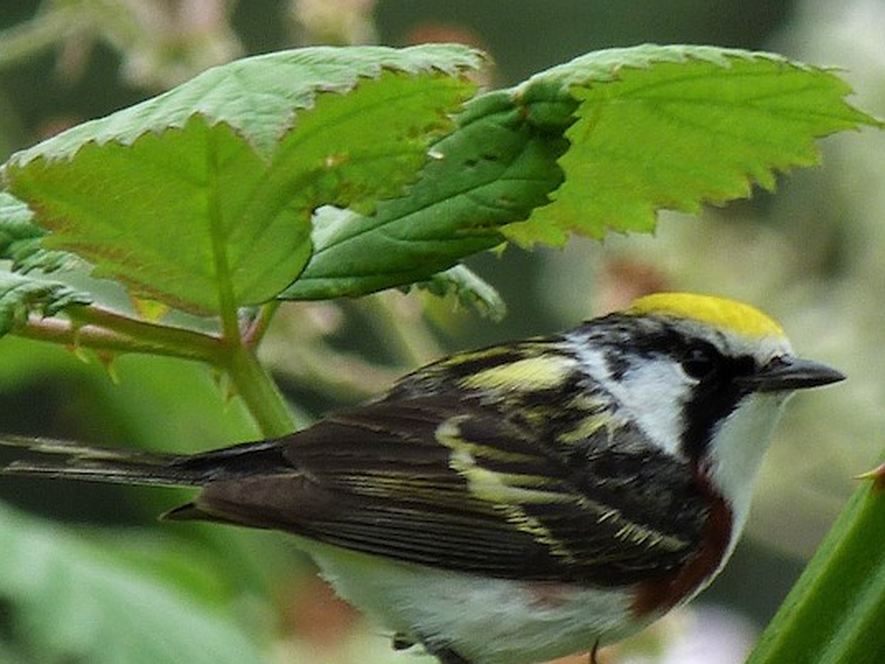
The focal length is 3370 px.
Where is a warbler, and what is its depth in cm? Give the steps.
Position in the image: (513, 485)
Opposite edges: (2, 467), (839, 378)
Span in pixels = √((839 - 2)² + (467 - 378)²) = 842 px
Real span ≈ 12.7 cm
Depth = focal length × real span / span in pixels = 3370 × 12.7 / 842 = 50.8 cm
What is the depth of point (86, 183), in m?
0.352
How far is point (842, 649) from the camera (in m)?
0.342
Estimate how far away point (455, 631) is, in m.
0.499
